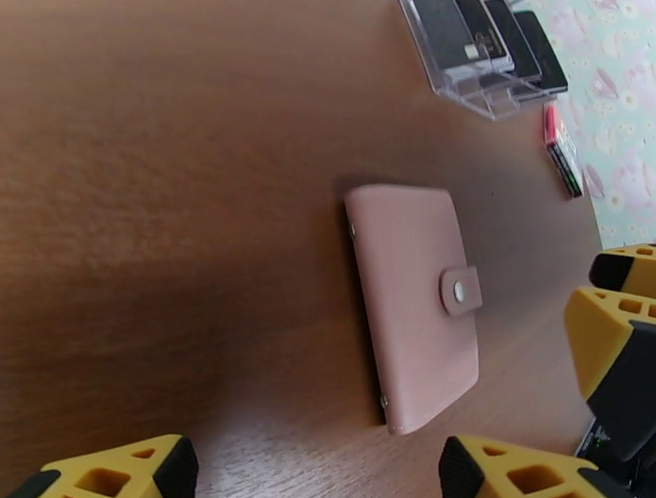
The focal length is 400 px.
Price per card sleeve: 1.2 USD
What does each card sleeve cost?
Each card sleeve costs 1.2 USD.
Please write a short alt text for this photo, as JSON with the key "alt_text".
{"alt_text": "Pink snap-closure case on a brown wooden tabletop, with yellow and black gripper fingers around the edges"}
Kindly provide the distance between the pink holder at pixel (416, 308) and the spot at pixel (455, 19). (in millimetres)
223 millimeters.
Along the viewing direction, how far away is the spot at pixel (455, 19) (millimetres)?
252 millimeters.
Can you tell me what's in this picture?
A pink case with a snap tab lies on a brown wooden surface, with a clear plastic container of dark items near the top and yellow and black gripper fingers at the edges.
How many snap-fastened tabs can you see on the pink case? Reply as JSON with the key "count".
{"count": 1}
